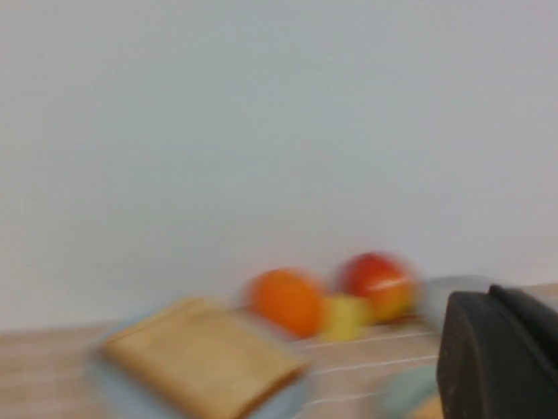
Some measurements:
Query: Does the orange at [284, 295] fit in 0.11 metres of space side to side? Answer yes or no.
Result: Yes
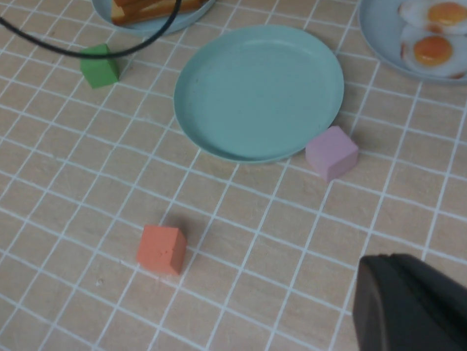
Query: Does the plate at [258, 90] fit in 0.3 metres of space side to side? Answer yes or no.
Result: Yes
